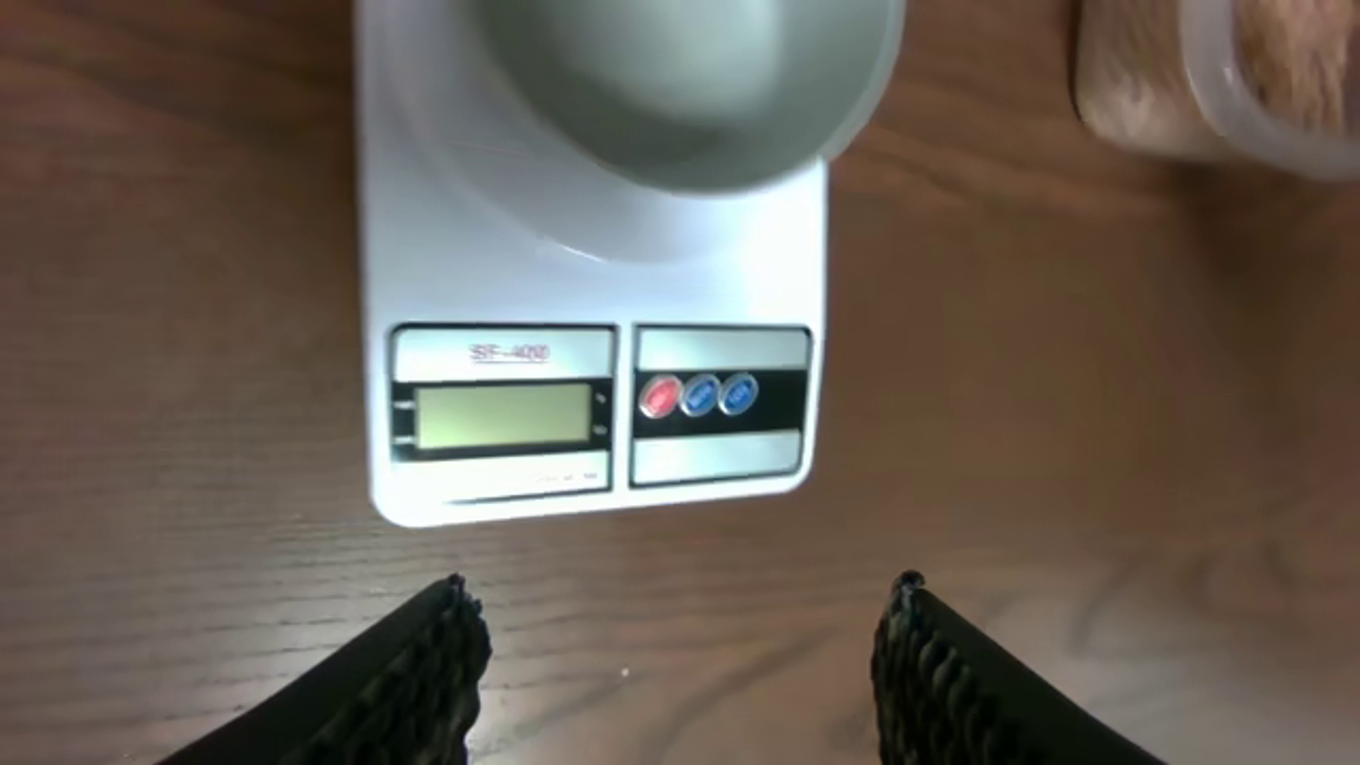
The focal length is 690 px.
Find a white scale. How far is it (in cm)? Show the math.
Location: (598, 307)
Endpoints: (364, 264), (823, 255)
Size in pixels = √((823 − 364)² + (264 − 255)²) = 459 px
Physical size ≈ 14.9 cm
Distance = focal length × physical size / size in pixels = 690 × 14.9 / 459 = 22.4 cm
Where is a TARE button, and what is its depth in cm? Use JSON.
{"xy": [738, 389], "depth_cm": 24.1}
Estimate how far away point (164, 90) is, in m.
0.19
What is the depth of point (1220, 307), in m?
0.38
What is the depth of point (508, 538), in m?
0.23
